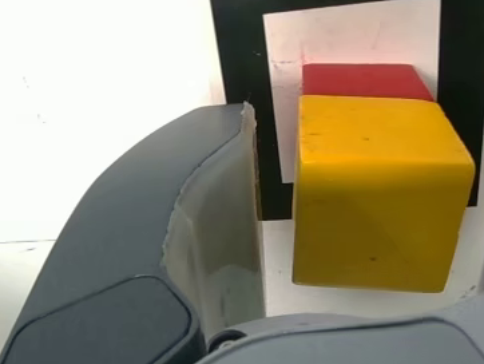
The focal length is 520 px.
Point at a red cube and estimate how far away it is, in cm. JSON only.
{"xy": [364, 80], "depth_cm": 17.4}
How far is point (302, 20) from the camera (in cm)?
18.5
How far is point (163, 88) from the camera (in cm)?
20.2
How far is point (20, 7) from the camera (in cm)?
19.1
